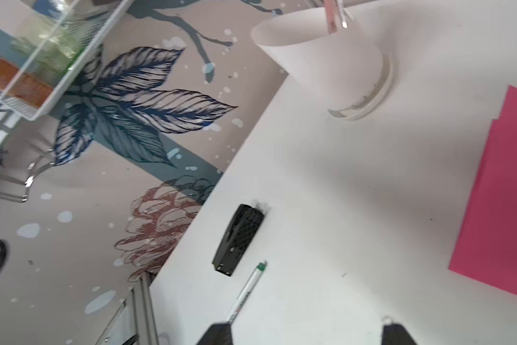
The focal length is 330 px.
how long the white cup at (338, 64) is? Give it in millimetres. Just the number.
180
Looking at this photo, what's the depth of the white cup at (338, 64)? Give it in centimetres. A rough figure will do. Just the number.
42
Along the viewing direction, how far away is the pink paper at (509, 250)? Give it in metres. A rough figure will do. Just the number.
0.25
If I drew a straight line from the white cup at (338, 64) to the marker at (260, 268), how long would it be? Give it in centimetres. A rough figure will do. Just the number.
28
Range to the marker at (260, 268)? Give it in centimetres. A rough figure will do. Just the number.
46
